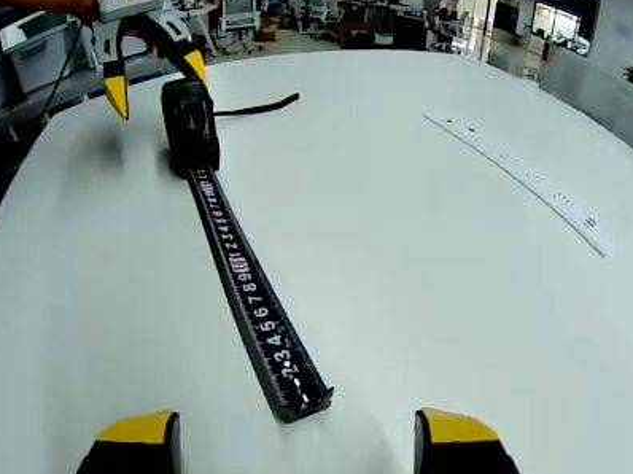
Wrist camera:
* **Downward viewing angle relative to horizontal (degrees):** 42 degrees
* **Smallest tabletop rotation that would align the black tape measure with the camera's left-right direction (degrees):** 66 degrees
